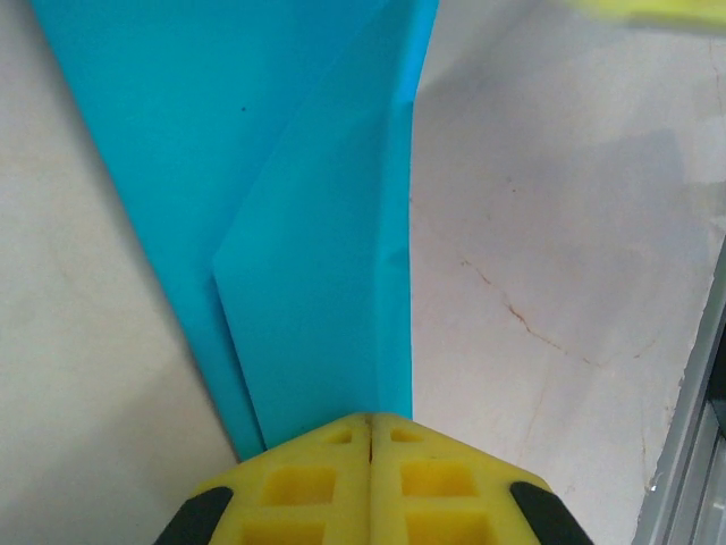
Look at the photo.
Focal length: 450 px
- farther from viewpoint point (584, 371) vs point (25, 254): Point (584, 371)
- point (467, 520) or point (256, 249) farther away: Point (256, 249)
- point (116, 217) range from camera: 7 cm
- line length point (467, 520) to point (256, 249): 5 cm
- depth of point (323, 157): 9 cm
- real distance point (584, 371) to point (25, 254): 16 cm
